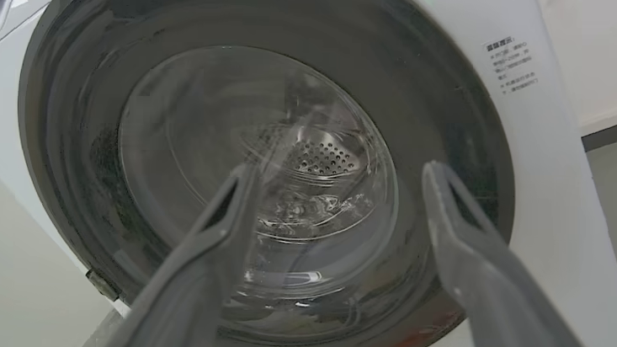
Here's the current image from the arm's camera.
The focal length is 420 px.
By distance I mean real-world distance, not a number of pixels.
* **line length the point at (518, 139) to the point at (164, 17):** 32.8 cm
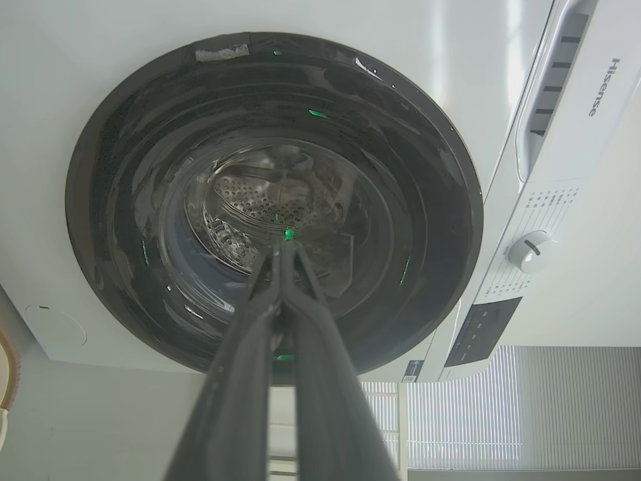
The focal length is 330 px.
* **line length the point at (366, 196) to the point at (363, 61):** 15.6 cm
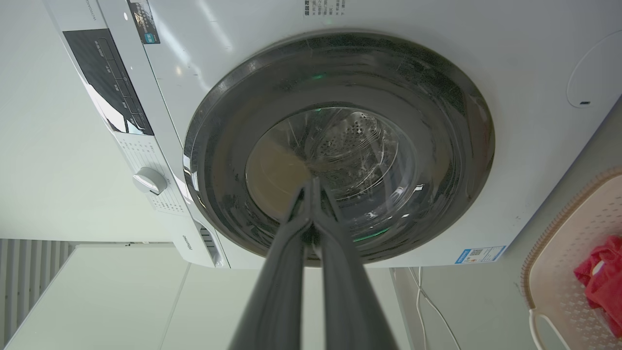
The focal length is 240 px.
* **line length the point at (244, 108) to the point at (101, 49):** 23.5 cm
